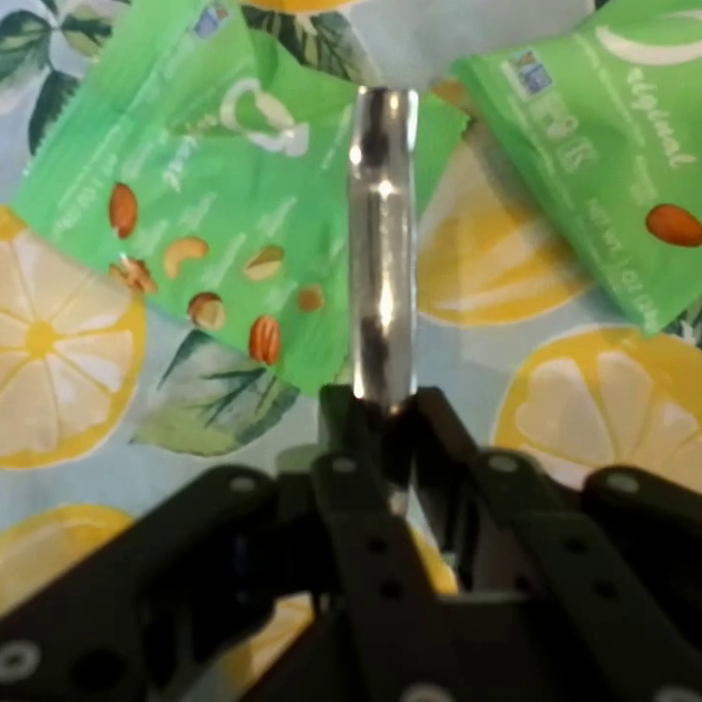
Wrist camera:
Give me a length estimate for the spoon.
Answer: 73 millimeters
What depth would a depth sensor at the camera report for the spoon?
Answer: 156 millimeters
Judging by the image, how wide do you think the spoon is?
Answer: 14 millimeters
